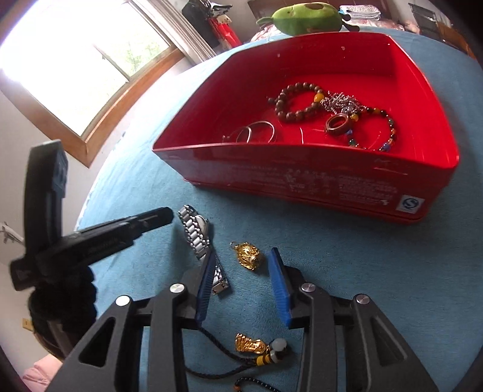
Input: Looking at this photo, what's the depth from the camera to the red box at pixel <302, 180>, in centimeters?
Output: 11 cm
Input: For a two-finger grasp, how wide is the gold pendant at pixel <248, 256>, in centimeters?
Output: 2 cm
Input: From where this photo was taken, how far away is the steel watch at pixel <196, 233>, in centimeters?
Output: 17 cm
